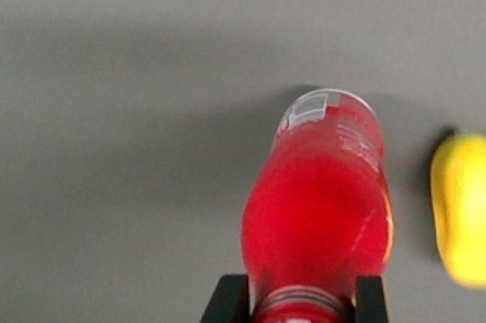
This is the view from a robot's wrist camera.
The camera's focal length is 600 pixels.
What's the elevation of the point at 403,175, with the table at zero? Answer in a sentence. Relative to the table, the height of the point at 403,175 is 0.0 cm.
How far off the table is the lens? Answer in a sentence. The lens's height over the table is 32.7 cm.
